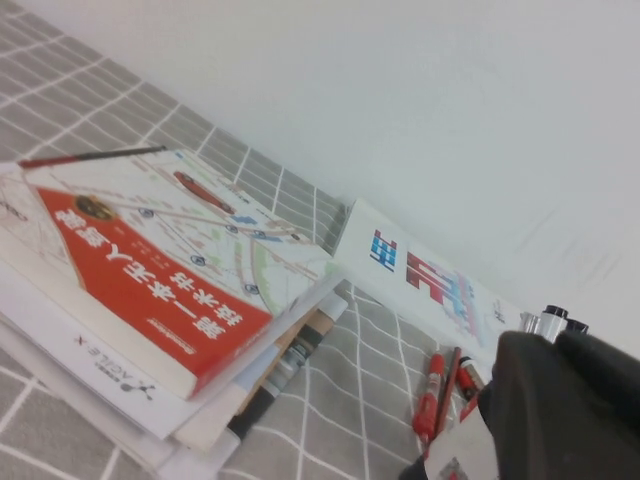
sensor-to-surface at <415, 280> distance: 65.8 centimetres
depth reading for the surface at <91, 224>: 36.0 centimetres
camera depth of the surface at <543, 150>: 74.5 centimetres
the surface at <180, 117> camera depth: 69.8 centimetres
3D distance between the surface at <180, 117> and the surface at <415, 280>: 32.5 centimetres
